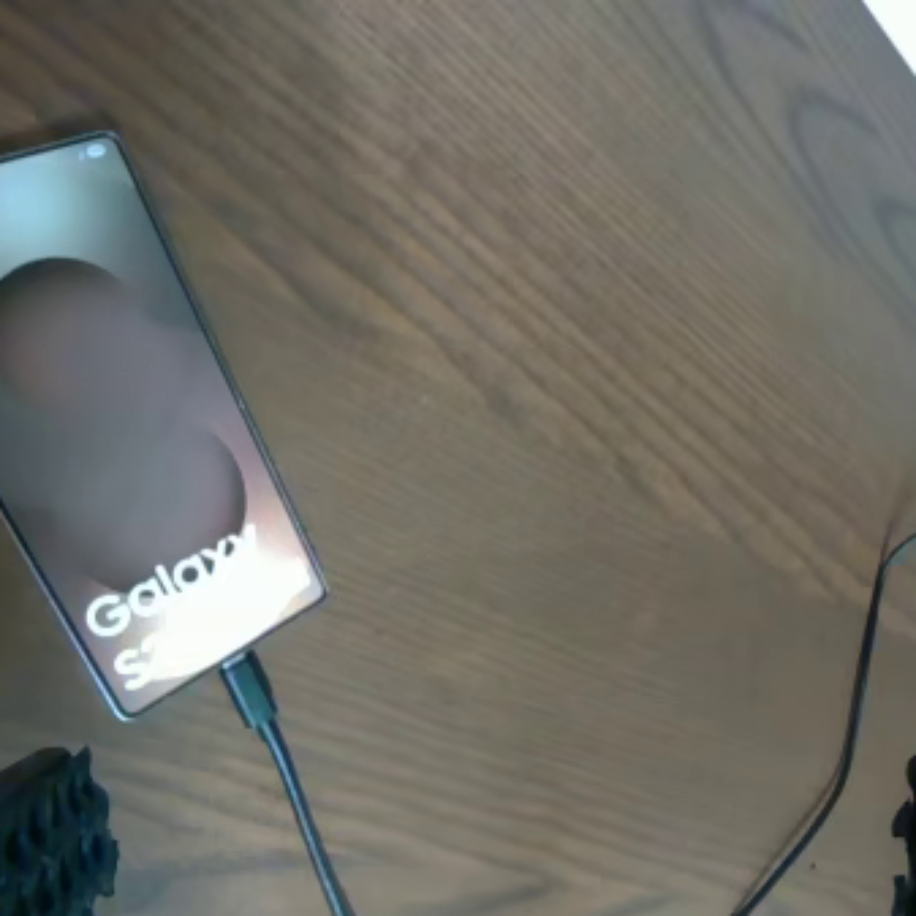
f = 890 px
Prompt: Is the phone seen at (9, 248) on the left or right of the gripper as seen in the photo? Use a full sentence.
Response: Relative to my fingers, the phone seen at (9, 248) is on my left.

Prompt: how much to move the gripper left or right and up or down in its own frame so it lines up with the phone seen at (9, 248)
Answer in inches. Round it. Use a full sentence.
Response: The sideways and vertical offset from the gripper's axis to the phone seen at (9, 248) is 6 inches left and 1 inch up.

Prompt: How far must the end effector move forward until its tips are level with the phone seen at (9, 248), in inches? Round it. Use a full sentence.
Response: Along the gripper's pointing direction, the phone seen at (9, 248) lies ahead of the fingertips by 7 inches.

